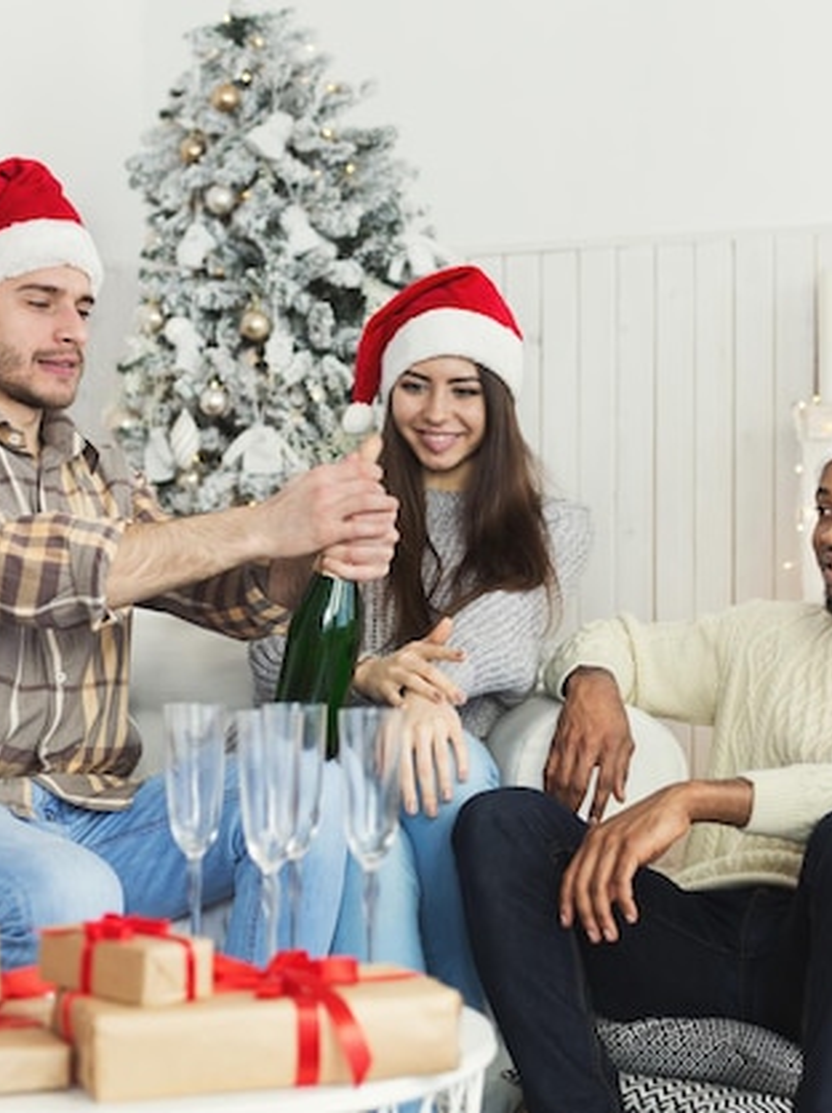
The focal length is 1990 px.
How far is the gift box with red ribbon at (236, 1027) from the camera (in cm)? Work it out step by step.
Opposite edges: (68, 1037), (463, 1009)
Actual size ≈ 26.9 cm
Size in the image = √((463 - 68)² + (1037 - 1009)²) = 396 px
Distance from the camera = focal length · actual size / size in the image = 1990 · 26.9 / 396 = 135.2 cm
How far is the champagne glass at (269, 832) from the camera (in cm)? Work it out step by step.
Opposite edges: (266, 706), (266, 958)
Actual size ≈ 19.5 cm
Size in the image = 958 - 706 = 252 px
Distance from the camera = focal length · actual size / size in the image = 1990 · 19.5 / 252 = 154.0 cm
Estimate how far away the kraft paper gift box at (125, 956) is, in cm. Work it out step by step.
Opposite edges: (38, 957), (214, 965)
Actual size ≈ 12.1 cm
Size in the image = √((214 - 38)² + (965 - 957)²) = 176 px
Distance from the camera = focal length · actual size / size in the image = 1990 · 12.1 / 176 = 136.8 cm
